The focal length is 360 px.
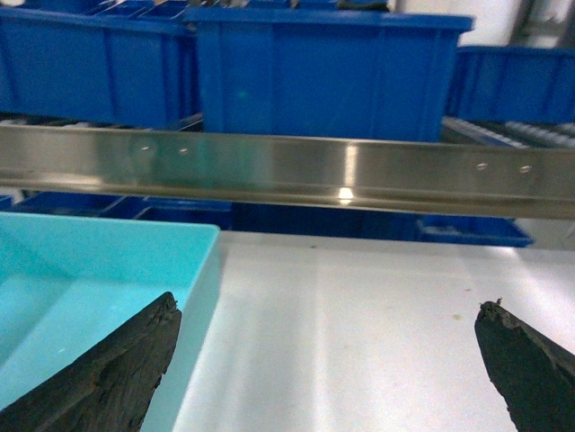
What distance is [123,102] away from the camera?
0.638 meters

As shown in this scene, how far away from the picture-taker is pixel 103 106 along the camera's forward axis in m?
0.644

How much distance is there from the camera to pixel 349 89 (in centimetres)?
47.0

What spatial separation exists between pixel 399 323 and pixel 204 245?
10.23 inches

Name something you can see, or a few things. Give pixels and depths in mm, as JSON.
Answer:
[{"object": "bin", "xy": [81, 278], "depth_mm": 492}]

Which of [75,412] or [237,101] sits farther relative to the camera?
[237,101]

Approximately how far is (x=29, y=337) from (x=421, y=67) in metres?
0.573

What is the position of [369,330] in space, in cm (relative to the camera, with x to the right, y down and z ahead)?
(9.0, 12.8, 43.1)

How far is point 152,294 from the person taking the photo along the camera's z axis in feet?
1.553

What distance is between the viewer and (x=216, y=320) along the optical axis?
43.4 centimetres

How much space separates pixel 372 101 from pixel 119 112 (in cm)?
45.5

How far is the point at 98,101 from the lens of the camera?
0.640 m

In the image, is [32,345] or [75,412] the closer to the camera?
[75,412]

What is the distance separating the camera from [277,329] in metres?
0.426

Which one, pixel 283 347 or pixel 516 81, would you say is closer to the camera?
pixel 283 347

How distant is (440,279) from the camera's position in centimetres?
51.8

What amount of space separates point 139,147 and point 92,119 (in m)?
0.224

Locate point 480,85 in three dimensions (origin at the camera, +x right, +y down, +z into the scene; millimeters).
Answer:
(445, -332, 859)
